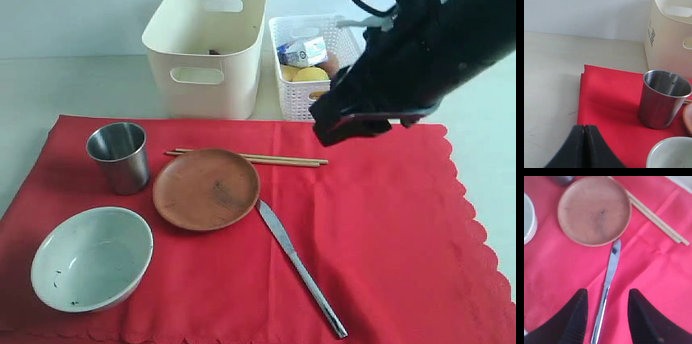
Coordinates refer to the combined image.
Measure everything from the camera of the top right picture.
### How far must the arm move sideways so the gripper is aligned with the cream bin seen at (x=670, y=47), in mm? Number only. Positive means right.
183

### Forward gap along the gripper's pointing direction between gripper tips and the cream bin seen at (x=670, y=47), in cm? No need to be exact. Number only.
35

